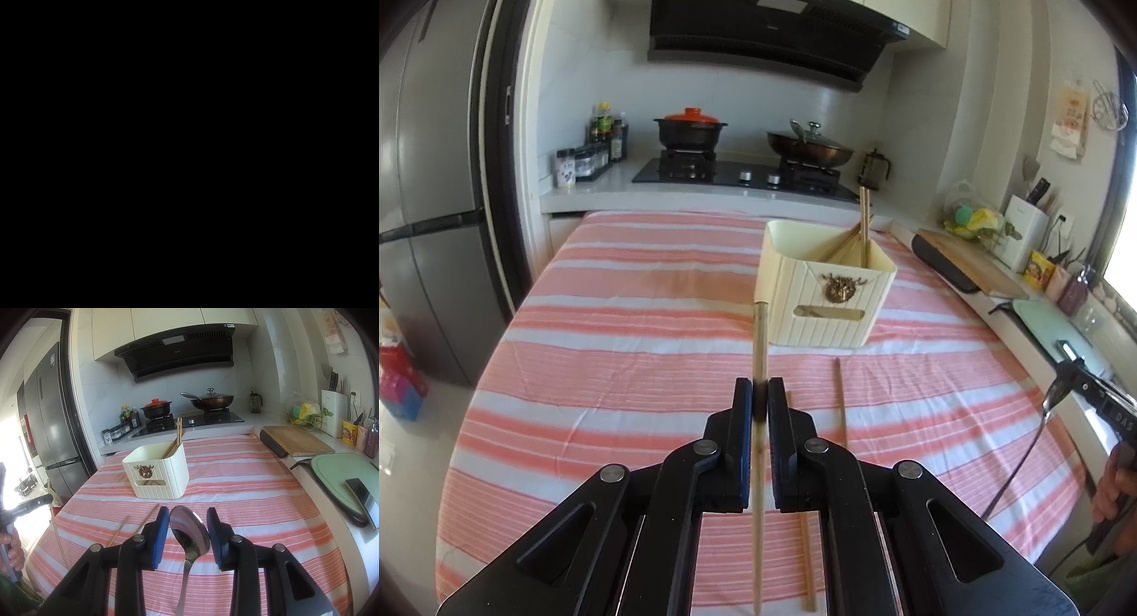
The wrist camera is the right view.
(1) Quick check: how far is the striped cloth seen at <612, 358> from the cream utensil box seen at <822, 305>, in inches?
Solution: 10.2 inches.
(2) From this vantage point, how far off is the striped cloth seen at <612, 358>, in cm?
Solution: 32.2 centimetres.
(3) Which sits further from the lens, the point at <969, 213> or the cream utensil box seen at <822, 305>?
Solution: The point at <969, 213>.
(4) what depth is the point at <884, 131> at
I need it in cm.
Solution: 114.1 centimetres.
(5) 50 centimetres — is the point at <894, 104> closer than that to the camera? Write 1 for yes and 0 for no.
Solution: 0
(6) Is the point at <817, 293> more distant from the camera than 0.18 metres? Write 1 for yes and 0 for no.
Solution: 1
